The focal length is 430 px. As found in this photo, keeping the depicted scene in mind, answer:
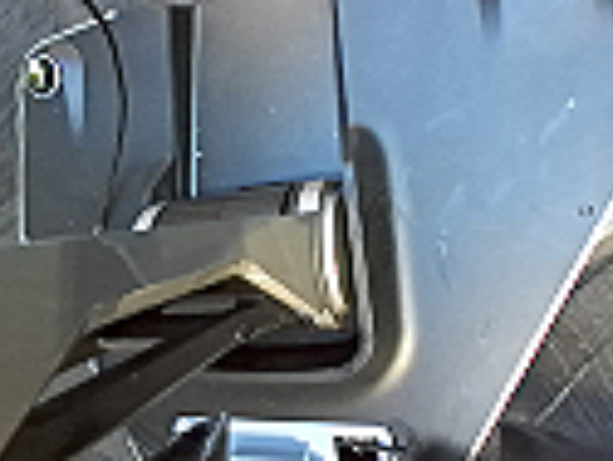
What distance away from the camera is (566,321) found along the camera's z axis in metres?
0.588

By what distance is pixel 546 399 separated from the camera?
23.40 inches

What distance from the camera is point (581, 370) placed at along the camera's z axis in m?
0.579

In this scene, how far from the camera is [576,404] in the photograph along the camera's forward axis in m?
0.582

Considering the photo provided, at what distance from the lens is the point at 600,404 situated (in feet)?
1.879

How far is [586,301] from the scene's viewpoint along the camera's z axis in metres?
0.582

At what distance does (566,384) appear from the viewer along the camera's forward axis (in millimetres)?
585
